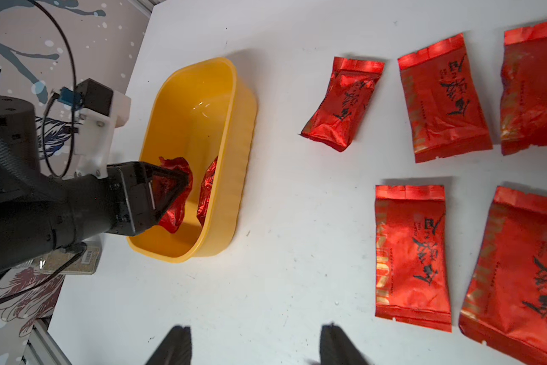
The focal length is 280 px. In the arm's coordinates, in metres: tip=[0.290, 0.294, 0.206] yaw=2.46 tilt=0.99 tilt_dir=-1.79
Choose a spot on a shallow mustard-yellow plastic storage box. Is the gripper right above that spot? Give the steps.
Shallow mustard-yellow plastic storage box: at (204, 110)
Where the gripper would land: (379, 316)
Gap right in the picture ≈ -0.223 m
Gap up in the picture ≈ 0.273 m
Picture right, in the arm's axes = (cos(yaw), sin(yaw)) = (cos(2.46), sin(2.46)) = (-0.777, 0.630)
Picture up, in the arm's axes = (-sin(yaw), cos(yaw)) = (-0.630, -0.777)
Move = gap right * picture right + gap up * picture up = -0.223 * (-0.777, 0.630) + 0.273 * (-0.630, -0.777) = (0.001, -0.353) m
Target = tip + move = (0.290, 0.294) + (0.001, -0.353) = (0.291, -0.059) m
Distance to move = sqrt(0.001^2 + (-0.353)^2) = 0.353 m
Lined up (within 0.02 m)? 0.353 >= 0.02, so no
